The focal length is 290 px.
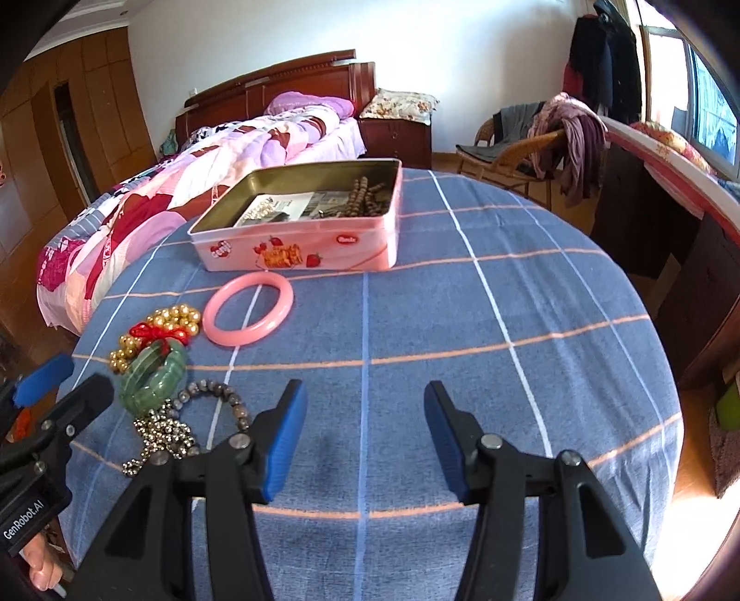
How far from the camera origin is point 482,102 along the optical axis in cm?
165.6

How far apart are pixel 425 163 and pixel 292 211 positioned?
192.6 cm

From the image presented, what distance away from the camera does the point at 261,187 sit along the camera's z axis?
1.102ft

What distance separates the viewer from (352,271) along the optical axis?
22.9cm

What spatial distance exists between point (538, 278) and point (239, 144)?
1003 mm

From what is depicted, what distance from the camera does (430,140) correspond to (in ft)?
5.63

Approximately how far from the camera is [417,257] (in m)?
0.23

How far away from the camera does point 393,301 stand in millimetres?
201

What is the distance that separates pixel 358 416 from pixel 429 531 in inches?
2.81

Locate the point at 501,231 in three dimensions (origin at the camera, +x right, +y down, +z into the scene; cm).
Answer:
(13.7, -8.2, 24.3)

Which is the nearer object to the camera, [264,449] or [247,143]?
[264,449]

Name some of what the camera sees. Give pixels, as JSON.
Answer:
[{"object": "grey bead bracelet", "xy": [221, 394]}]

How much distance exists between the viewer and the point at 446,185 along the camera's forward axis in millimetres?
319

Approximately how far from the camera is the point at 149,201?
2.194 feet

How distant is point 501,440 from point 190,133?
3172 mm

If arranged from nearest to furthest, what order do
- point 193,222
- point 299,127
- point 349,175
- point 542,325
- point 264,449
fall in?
1. point 264,449
2. point 542,325
3. point 349,175
4. point 193,222
5. point 299,127

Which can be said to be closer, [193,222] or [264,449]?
[264,449]

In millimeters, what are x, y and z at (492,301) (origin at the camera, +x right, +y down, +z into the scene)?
(95, -10, 188)
